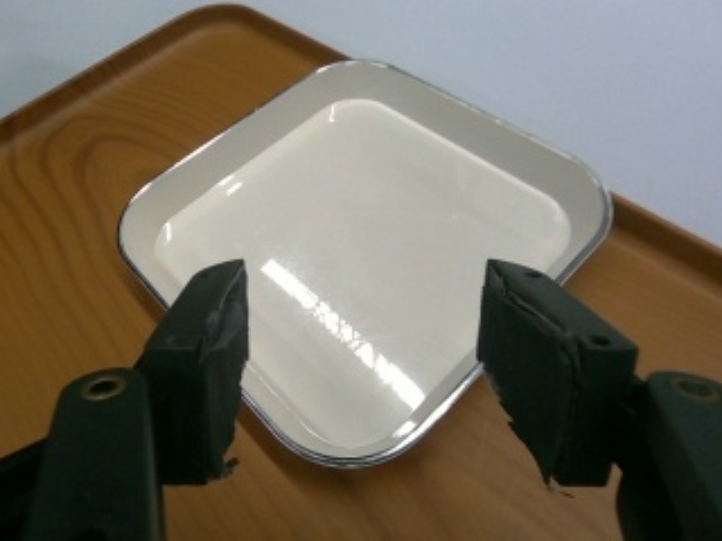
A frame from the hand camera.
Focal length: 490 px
Could you work out the distance between the spot at pixel (188, 427) and the spot at pixel (59, 379)? Answer in centimetres. approximately 13.9 cm
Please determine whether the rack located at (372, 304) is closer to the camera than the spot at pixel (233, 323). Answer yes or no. no rack in this image
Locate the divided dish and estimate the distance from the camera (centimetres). no divided dish visible
Taking 10 cm as the threshold, is the spot at pixel (64, 289) beyond it from the camera? Answer yes or no. yes
Do you have the square white dish in sight? Answer yes or no. yes
